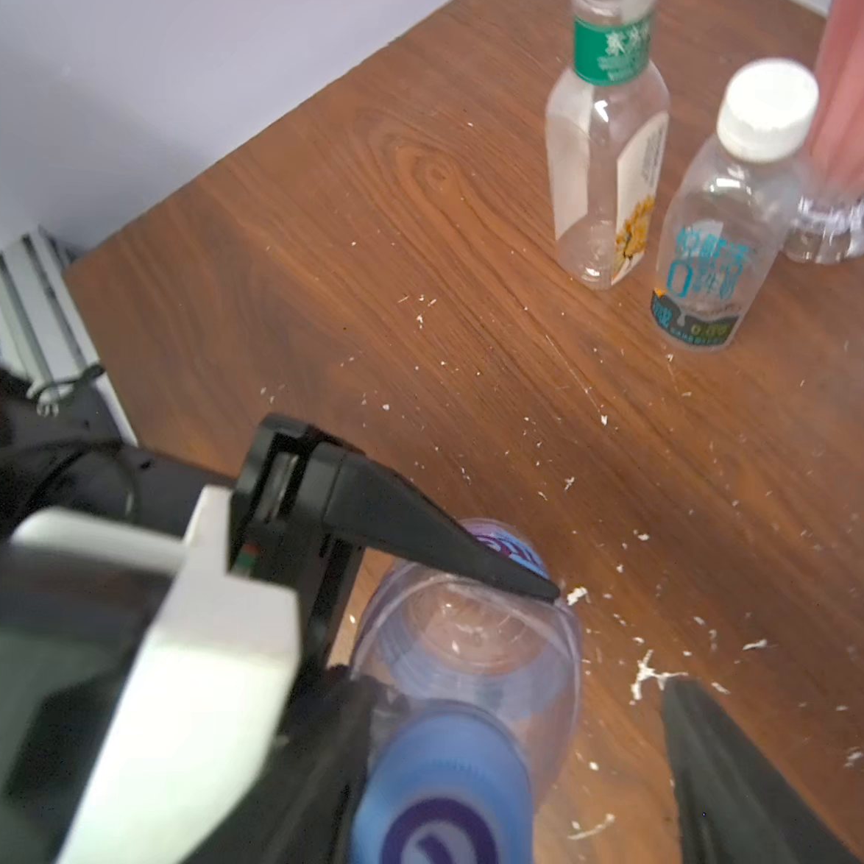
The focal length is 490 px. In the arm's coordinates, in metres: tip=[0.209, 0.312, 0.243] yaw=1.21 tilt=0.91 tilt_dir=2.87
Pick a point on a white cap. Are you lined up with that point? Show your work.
White cap: pixel (766, 107)
Going straight down, the gripper lands at: (542, 688)
Error right in the picture ≈ 0.118 m
Error up in the picture ≈ 0.231 m
Picture right, in the arm's axes = (cos(yaw), sin(yaw)) = (cos(1.21), sin(1.21)) = (0.353, 0.936)
Picture up, in the arm's axes = (-sin(yaw), cos(yaw)) = (-0.936, 0.353)
Move = error right × picture right + error up × picture up = 0.118 × (0.353, 0.936) + 0.231 × (-0.936, 0.353) = (-0.175, 0.192) m
New position = tip + move = (0.209, 0.312) + (-0.175, 0.192) = (0.034, 0.504) m
Distance to move = √((-0.175)² + 0.192²) = 0.260 m
Lined up (within 0.02 m)? 0.260 ≥ 0.02, so no
